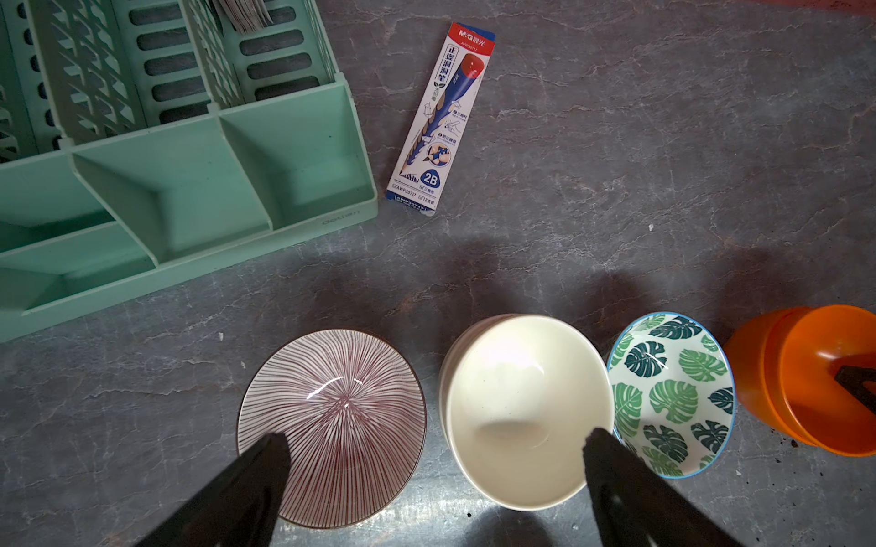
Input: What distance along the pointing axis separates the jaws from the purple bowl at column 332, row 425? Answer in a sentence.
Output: That'd be 0.095 metres.
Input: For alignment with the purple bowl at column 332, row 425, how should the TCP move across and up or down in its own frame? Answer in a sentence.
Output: It's 0.077 metres left and 0.114 metres down in the gripper's frame.
